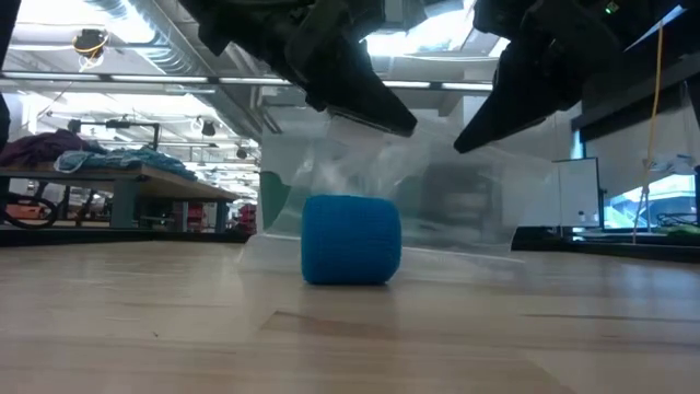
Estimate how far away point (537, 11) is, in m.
0.20
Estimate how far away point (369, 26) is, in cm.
34.1
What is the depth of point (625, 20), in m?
0.25
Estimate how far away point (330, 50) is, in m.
0.27
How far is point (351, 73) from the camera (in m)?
0.29
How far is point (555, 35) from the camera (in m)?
0.20
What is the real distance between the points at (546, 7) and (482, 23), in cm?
11.8
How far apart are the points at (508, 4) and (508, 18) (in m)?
0.01
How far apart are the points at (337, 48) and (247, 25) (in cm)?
9.5
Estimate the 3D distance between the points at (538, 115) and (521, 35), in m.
0.08
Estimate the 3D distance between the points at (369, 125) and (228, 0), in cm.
16.7
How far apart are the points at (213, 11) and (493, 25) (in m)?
0.25
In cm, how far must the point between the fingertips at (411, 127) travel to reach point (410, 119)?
1.7
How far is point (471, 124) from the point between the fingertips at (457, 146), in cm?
2.4
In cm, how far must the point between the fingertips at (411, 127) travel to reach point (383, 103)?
3.8
